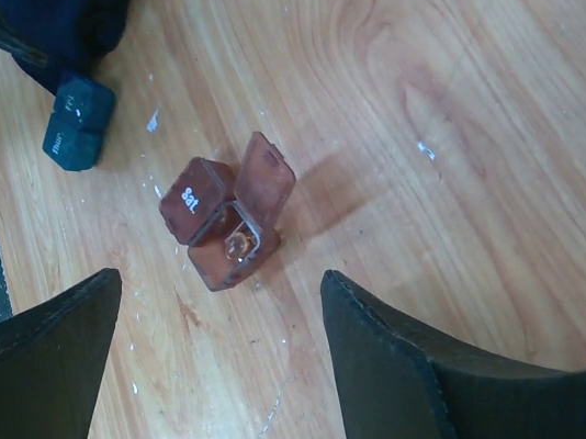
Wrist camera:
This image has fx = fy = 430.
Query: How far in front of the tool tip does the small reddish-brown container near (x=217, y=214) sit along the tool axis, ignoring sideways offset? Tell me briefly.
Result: 0.050 meters in the pointing direction.
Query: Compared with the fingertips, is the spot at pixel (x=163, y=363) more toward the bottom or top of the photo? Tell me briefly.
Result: The spot at pixel (x=163, y=363) is nearer the bottom of the photo than the fingertips.
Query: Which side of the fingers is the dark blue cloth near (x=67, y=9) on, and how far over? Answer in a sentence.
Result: It's 0.093 meters left.
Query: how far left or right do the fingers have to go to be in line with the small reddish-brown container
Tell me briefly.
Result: Just about 0.003 meters left.
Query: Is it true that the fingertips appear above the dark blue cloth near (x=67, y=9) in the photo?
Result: No.
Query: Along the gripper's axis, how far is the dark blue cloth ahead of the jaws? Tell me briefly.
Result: Estimated 0.174 meters.
